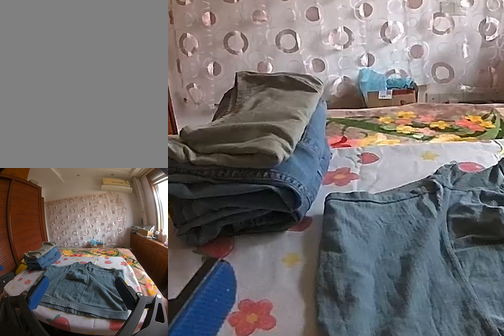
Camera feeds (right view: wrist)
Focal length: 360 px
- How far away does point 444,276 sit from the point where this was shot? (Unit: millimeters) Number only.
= 304
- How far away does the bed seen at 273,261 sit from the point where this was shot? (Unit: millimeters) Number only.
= 350
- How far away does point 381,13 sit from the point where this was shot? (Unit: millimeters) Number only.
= 1977
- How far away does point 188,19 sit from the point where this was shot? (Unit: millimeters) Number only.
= 1946
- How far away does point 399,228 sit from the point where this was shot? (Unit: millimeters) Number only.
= 377
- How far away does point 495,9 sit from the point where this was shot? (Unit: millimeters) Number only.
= 1903
